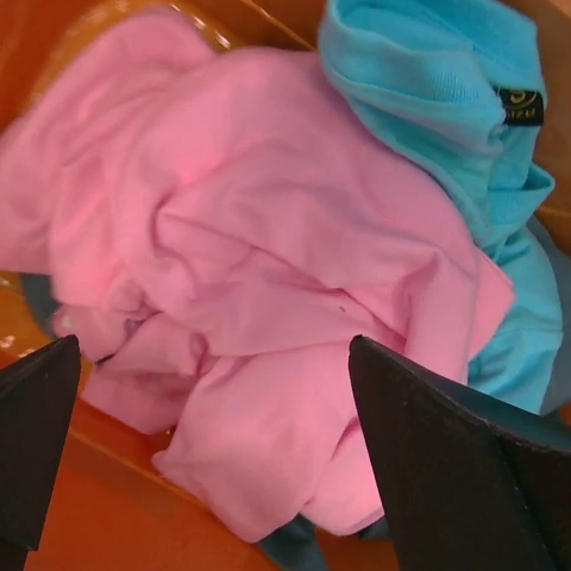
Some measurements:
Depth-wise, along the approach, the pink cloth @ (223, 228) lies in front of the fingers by 73 mm.
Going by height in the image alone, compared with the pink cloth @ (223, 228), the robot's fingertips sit lower.
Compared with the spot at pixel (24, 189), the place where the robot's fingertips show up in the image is lower.
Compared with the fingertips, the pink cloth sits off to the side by 4 mm to the right.
